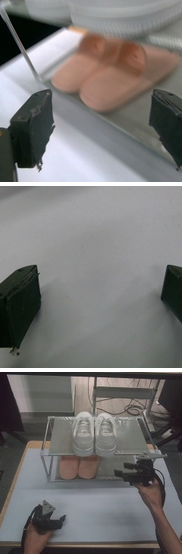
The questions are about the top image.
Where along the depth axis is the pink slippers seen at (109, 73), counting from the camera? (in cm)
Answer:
Approx. 35 centimeters
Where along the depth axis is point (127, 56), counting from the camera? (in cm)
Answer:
Approx. 37 centimeters
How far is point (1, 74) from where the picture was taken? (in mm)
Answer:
Approx. 484 millimeters
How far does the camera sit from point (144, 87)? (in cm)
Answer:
Approx. 32 centimeters
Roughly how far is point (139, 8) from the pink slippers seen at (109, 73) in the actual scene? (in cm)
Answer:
Approx. 22 centimeters
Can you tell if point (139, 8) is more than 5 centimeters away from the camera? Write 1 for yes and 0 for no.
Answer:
1
